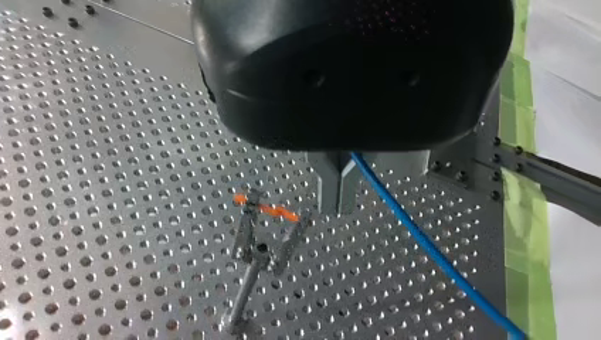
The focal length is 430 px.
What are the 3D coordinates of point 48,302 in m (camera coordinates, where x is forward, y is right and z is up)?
(0.302, -0.180, -0.083)

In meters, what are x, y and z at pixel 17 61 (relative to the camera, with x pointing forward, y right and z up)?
(0.420, -0.281, 0.119)

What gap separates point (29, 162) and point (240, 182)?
17.6 cm

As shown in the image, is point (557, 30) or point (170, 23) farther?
point (557, 30)

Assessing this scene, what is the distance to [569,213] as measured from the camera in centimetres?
47.9

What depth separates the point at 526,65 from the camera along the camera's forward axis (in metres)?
0.660

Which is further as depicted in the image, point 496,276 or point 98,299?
point 496,276

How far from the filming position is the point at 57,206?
345 mm

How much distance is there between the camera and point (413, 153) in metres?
0.484

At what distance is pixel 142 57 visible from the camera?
46.6 cm

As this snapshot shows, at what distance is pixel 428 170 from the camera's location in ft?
1.549

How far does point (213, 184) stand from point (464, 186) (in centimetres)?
26.9

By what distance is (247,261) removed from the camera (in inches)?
9.42

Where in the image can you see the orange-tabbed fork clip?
(274, 210)

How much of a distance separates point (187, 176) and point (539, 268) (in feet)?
1.167

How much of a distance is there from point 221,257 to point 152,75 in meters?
0.220

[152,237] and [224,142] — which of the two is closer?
[152,237]

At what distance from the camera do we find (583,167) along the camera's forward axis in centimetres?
55.1
